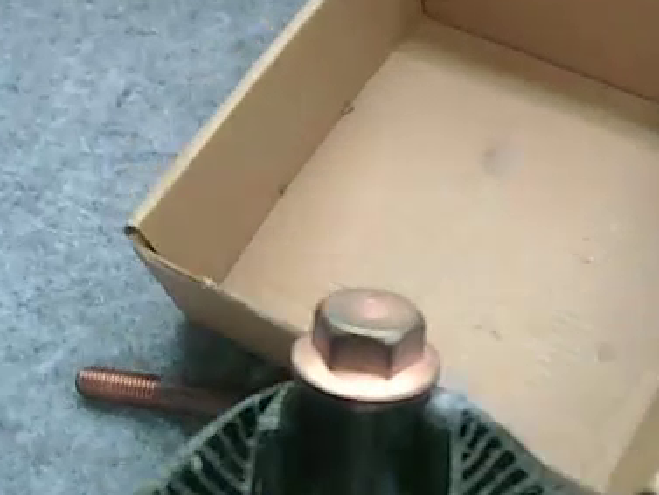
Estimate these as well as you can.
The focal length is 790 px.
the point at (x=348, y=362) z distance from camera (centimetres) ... 10.9
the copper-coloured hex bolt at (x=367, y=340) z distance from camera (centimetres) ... 10.8
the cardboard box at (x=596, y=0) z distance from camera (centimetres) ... 26.4
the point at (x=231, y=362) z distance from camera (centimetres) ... 25.5
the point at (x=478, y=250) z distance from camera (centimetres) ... 25.9
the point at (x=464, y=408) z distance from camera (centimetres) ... 11.4
